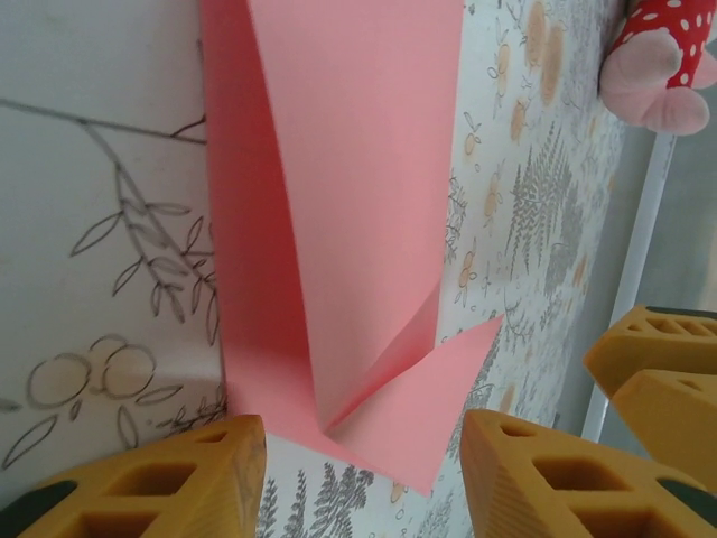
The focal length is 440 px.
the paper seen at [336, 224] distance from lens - 11 cm
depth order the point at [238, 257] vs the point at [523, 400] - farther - The point at [523, 400]
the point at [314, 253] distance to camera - 10 cm
